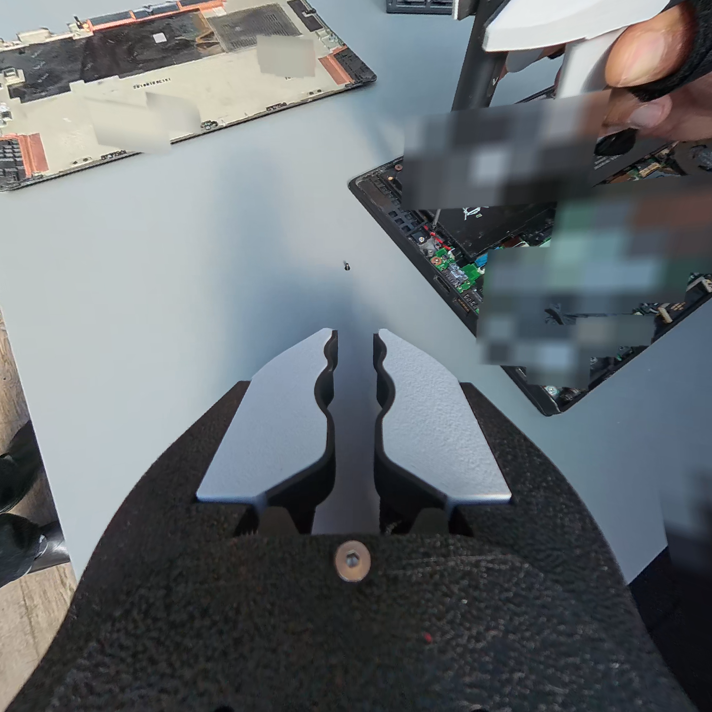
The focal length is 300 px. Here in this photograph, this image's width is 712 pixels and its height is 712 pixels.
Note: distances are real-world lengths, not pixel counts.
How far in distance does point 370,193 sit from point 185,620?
247 millimetres

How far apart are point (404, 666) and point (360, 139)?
313 mm

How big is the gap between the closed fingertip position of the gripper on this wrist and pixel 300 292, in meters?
0.08

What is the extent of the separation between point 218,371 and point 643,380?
26.1 centimetres

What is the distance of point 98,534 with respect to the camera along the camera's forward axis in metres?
0.15

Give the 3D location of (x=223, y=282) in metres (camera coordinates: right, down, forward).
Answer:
(-0.091, -0.050, 0.205)

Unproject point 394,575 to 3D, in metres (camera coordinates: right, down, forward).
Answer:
(0.006, 0.035, 0.047)

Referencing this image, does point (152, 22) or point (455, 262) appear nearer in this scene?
point (455, 262)

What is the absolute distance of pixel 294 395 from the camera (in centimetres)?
8.9

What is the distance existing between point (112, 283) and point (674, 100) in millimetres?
348

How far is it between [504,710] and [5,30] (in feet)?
1.89

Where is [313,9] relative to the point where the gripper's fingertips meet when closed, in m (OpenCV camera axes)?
(-0.045, -0.363, 0.178)

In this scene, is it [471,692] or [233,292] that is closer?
[471,692]

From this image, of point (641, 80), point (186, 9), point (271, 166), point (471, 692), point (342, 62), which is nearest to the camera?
point (471, 692)

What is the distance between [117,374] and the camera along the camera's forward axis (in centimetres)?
18.1

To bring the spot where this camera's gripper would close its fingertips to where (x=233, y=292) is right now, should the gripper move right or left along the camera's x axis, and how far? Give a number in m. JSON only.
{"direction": "left", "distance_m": 0.082}

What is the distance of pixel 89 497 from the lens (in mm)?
158

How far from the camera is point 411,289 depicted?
0.673ft

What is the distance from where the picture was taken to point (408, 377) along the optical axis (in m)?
0.10

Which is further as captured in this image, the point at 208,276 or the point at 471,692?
the point at 208,276

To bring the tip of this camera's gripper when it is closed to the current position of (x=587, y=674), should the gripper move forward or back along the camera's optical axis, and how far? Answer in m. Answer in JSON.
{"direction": "back", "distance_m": 0.105}

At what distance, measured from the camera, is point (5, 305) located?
196 mm

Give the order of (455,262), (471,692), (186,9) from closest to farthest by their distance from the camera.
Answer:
(471,692) < (455,262) < (186,9)

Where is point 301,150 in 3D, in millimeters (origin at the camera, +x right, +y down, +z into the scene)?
(-46, -172, 250)

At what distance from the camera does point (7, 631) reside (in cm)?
74.4

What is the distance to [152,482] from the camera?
6.5cm
